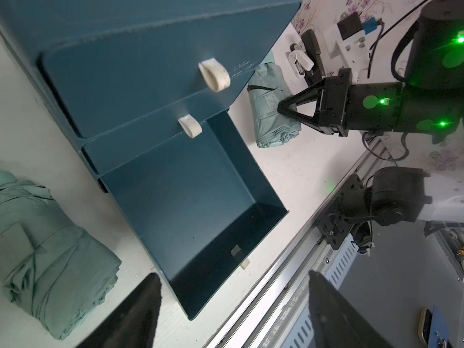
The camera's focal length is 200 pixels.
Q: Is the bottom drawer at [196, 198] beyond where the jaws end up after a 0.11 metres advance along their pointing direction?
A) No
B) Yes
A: B
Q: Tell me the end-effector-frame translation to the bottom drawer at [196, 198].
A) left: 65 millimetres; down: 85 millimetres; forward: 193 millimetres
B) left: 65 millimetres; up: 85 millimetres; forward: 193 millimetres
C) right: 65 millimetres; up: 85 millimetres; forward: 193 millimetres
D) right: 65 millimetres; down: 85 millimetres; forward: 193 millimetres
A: A
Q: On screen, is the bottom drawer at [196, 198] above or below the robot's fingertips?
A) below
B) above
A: B
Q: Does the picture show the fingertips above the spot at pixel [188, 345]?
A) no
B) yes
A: B
